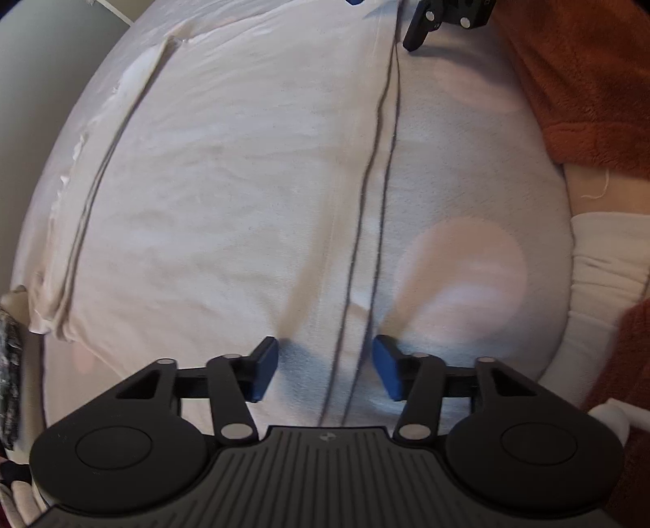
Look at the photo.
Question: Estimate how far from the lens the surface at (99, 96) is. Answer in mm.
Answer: Estimated at 487 millimetres.

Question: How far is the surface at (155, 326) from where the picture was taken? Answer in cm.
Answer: I'd estimate 19.4 centimetres.

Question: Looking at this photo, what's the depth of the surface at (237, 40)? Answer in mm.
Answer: Close to 252 millimetres.

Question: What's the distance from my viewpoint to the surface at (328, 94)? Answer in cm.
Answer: The camera is 17.7 centimetres from the surface at (328, 94).

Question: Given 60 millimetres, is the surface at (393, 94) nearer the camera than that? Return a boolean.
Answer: False

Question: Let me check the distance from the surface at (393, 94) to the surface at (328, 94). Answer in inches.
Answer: It comes to 1.8 inches.

